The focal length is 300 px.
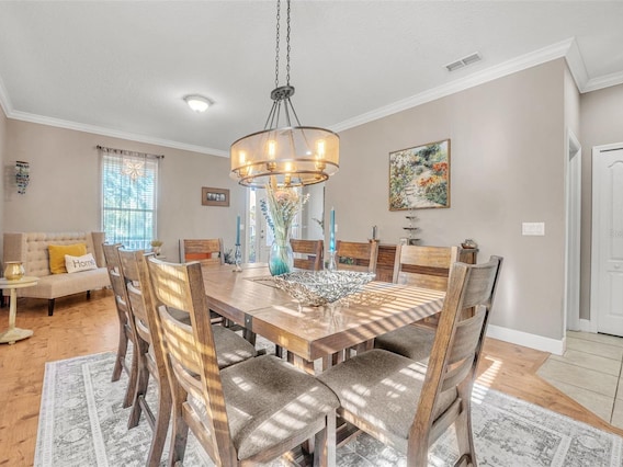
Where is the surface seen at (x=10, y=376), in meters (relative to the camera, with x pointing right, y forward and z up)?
(-2.10, 1.98, -1.00)

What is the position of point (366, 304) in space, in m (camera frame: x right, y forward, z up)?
(0.24, 1.32, -0.31)

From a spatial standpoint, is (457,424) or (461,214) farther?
(461,214)

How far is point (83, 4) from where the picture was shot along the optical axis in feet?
6.85

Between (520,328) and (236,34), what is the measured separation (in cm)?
366

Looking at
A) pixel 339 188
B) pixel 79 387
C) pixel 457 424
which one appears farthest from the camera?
pixel 339 188

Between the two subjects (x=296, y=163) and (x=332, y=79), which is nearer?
(x=296, y=163)

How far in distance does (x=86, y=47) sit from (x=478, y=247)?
4.18m

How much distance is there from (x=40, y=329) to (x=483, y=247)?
4582 mm

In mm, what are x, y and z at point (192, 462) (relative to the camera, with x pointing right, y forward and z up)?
(-539, 1322, -1029)

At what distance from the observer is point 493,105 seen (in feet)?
10.1

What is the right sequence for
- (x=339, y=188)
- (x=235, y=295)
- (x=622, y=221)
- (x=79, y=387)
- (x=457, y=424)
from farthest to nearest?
(x=339, y=188) > (x=622, y=221) > (x=79, y=387) > (x=235, y=295) > (x=457, y=424)

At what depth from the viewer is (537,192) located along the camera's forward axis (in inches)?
111

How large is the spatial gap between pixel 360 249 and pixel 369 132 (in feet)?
8.04

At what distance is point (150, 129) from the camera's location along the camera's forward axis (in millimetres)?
4725

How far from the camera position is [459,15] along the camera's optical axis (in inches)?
90.9

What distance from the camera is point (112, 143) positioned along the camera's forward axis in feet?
15.6

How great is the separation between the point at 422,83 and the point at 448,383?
3274mm

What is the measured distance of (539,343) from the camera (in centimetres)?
280

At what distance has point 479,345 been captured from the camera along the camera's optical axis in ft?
3.71

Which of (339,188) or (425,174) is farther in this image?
(339,188)

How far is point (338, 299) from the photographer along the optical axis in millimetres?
1320

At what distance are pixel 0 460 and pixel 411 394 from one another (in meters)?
1.81
